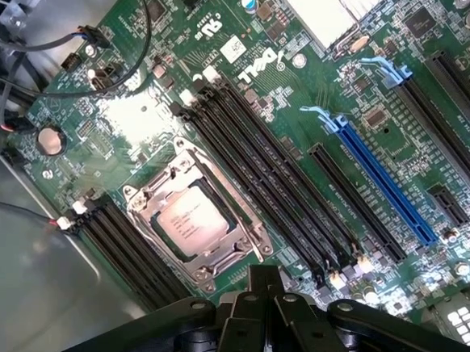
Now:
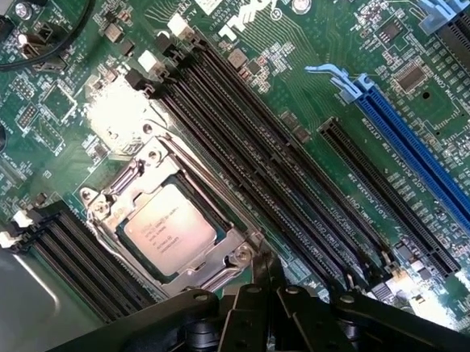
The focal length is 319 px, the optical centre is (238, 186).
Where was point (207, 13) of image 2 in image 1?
[230, 62]
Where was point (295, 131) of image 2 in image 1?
[291, 151]
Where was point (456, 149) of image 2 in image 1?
[407, 170]
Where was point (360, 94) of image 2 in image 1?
[337, 129]
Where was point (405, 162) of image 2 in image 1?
[371, 178]
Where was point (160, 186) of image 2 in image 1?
[187, 187]
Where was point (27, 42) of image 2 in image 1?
[95, 76]
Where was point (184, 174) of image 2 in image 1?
[206, 179]
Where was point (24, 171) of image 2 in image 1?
[79, 170]
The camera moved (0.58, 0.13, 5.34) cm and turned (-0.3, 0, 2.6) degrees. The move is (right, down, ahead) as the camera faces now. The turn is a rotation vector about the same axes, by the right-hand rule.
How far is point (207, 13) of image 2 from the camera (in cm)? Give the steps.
In image 1: (230, 62)
Lens distortion: small
Corrected for the turn = (230, 62) rotated by (0.3, 0, -2.6) degrees = (224, 61)
Parallax in y = 61 - 13 = 48 px
Pixels from centre = 61 - 186 = -125 px
Depth = (focal length · move down - pixels from centre · move ahead) / parallax = (319 · 0.13 - (-125) · 5.34) / 48 = (41.47 - (-667.5)) / 48 = 708.97 / 48 = 14.8 cm
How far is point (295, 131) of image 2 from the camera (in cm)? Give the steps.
In image 1: (291, 151)
Lens distortion: small
Corrected for the turn = (291, 151) rotated by (0.3, 0, -2.6) degrees = (289, 147)
Parallax in y = 147 - 131 = 16 px
Pixels from centre = 147 - 186 = -39 px
Depth = (focal length · move down - pixels from centre · move ahead) / parallax = (319 · 0.13 - (-39) · 5.34) / 16 = (41.47 - (-208.26)) / 16 = 249.73 / 16 = 15.6 cm
